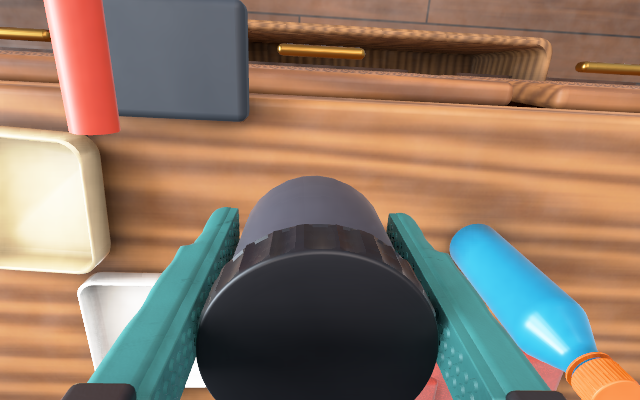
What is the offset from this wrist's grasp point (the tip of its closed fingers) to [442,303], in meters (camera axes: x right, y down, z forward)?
(0.039, 0.018, -0.064)

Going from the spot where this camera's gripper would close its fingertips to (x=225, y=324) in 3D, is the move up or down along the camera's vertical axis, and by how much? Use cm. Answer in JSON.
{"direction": "down", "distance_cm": 2.0}

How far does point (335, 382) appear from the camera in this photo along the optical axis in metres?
0.102

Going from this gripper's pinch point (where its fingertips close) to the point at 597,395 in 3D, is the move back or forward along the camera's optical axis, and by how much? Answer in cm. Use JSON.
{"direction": "forward", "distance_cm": 4.8}

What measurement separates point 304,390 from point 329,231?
0.156 feet

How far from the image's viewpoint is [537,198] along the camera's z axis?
388 millimetres

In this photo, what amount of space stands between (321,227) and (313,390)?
4.8 cm

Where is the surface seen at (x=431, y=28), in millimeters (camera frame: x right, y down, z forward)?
(327, -503, 1035)

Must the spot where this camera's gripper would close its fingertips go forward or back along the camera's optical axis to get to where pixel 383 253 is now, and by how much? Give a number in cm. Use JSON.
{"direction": "back", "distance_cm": 7.1}

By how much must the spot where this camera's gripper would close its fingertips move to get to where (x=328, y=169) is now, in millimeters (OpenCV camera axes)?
(12, -44, 199)

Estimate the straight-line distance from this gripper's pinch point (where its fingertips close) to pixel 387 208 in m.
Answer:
0.230

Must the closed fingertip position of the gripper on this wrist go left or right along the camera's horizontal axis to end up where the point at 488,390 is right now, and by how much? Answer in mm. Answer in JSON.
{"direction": "right", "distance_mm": 39}

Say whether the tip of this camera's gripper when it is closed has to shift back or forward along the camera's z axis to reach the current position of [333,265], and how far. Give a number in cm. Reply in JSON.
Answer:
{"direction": "back", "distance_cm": 8.0}

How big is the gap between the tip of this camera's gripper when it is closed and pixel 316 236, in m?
0.073

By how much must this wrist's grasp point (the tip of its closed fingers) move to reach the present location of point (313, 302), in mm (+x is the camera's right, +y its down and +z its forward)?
(1, 14, -76)

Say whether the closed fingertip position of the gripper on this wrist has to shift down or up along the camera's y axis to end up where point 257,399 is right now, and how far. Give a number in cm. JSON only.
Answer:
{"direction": "down", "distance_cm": 4.6}

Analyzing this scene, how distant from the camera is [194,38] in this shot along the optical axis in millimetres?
292

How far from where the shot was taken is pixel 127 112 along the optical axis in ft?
1.024

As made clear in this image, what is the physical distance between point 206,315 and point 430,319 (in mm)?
59

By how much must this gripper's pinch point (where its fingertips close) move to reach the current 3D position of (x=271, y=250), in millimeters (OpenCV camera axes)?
(-9, 0, -78)
